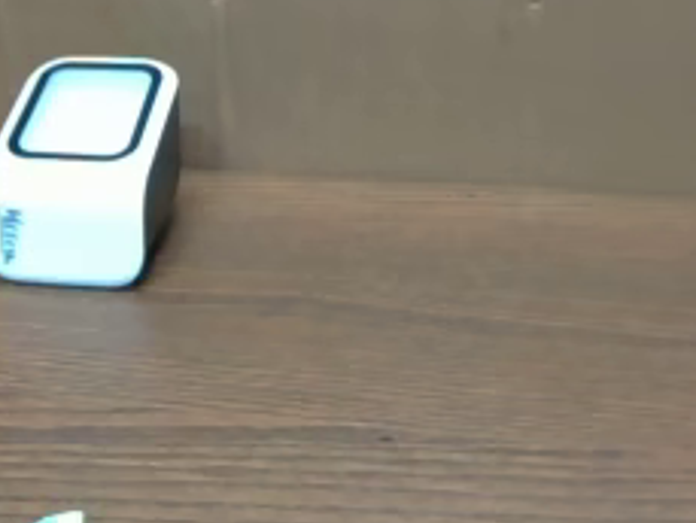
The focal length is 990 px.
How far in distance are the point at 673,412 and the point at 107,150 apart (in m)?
0.301

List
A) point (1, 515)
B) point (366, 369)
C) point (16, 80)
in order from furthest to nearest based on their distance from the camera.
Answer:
point (16, 80) > point (366, 369) > point (1, 515)

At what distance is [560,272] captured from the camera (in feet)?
1.768

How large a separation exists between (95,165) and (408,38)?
215 millimetres

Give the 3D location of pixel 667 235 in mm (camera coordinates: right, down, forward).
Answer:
(182, -16, 578)

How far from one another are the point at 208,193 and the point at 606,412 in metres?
0.299

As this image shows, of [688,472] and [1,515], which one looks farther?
[688,472]

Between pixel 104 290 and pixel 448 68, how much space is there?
0.252m

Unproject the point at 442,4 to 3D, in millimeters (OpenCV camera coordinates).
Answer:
(56, -156, 593)

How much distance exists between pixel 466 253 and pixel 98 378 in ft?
0.717

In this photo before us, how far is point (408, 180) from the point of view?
0.642 m

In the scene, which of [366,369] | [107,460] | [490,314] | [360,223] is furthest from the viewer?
[360,223]

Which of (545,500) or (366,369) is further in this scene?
(366,369)

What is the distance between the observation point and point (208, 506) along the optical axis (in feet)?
1.223

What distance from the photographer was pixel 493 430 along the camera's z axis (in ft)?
1.369

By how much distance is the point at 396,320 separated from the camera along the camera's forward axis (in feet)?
1.614

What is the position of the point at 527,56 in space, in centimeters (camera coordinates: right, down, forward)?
(10.8, -12.5, 60.1)

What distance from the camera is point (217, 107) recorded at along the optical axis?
643 mm

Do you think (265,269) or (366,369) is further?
(265,269)

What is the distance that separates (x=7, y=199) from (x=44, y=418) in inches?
5.28

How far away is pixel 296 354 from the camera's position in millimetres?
463

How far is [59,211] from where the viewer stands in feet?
1.625

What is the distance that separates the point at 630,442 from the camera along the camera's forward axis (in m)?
0.411
